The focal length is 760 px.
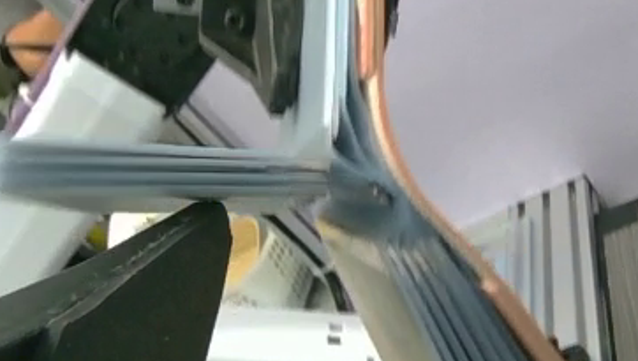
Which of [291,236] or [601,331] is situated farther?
[291,236]

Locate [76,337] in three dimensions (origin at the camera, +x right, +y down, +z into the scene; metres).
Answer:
(-0.028, 0.018, 0.096)

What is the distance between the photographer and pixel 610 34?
64.0 cm

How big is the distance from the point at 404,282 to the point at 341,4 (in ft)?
0.170

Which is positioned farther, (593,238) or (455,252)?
(593,238)

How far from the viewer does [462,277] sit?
0.425 feet

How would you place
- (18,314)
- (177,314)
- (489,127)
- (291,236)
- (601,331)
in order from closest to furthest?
(18,314)
(177,314)
(601,331)
(489,127)
(291,236)

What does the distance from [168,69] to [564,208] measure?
48.8cm

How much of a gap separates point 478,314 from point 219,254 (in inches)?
1.99

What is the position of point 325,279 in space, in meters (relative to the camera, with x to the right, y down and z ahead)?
(0.011, 0.110, 0.880)

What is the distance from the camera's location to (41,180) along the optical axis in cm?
12.8

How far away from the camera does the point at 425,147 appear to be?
0.766 metres

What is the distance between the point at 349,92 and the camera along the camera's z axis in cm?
13.3

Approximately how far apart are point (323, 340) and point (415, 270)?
350mm

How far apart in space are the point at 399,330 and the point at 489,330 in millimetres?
20

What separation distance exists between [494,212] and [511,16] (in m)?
0.232

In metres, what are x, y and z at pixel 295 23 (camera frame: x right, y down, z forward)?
(-0.005, -0.037, 0.178)

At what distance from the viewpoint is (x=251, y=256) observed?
911 mm

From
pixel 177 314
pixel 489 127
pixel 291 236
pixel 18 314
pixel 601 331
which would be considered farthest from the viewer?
pixel 291 236

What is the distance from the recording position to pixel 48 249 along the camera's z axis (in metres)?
0.422

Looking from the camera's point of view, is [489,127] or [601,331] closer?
[601,331]

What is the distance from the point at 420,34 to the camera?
2.246 feet

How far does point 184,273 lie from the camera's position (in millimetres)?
132
